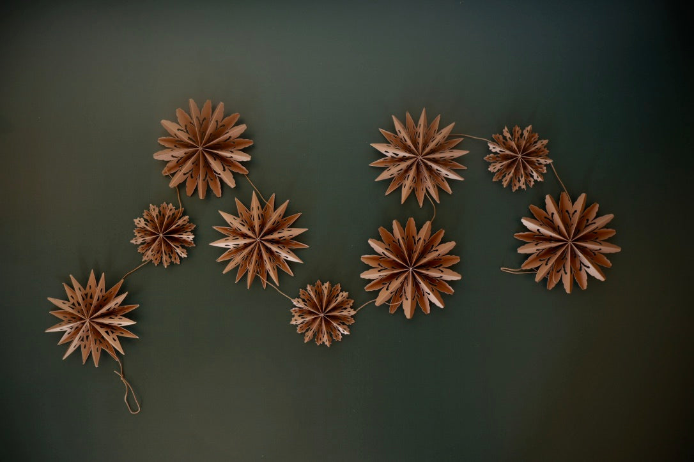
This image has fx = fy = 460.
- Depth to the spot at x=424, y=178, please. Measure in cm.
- Depth: 66.0 cm.
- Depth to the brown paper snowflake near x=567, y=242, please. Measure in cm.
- Depth: 65.6 cm.
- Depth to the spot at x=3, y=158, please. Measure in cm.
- Depth: 67.3 cm.
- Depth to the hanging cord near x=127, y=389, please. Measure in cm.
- Depth: 67.3 cm.
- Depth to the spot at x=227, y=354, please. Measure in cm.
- Depth: 67.5 cm.
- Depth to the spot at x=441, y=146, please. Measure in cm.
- Depth: 66.0 cm.
